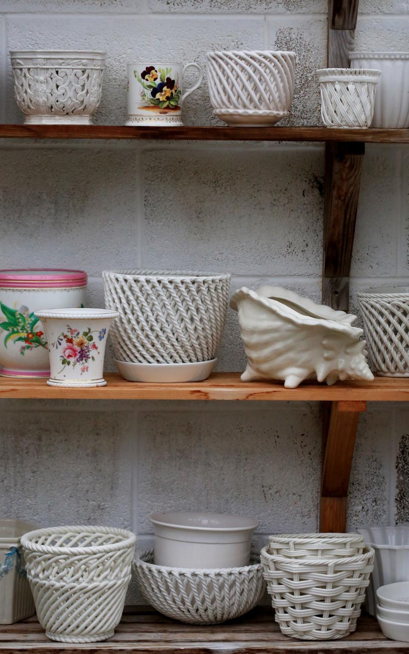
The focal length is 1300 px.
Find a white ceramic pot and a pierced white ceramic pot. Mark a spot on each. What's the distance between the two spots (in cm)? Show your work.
White ceramic pot: pixel (201, 539), depth: about 185.1 cm
Pierced white ceramic pot: pixel (57, 85), depth: about 177.7 cm
Gap in the image plane: about 66.6 cm
Depth gap = 185.1 - 177.7 = 7.4 cm
Distance = sqrt(gap in the image plane^2 + depth gap^2) = sqrt(66.6^2 + 7.4^2) = 67.0 cm
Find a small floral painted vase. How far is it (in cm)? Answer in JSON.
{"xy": [76, 345], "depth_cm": 176.5}
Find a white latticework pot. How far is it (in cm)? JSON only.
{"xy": [199, 590], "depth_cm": 181.7}
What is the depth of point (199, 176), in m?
1.957
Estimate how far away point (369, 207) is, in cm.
197.4
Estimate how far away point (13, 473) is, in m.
1.977
